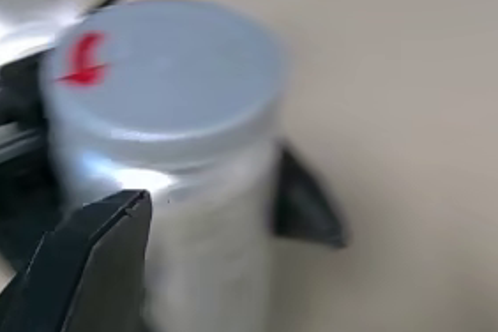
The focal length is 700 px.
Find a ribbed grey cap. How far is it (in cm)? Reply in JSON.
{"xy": [173, 82], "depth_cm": 14.7}
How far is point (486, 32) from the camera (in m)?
0.454
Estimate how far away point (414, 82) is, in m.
0.416
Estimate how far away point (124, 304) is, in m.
0.106
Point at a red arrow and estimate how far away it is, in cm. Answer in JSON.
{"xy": [87, 73], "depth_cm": 14.8}
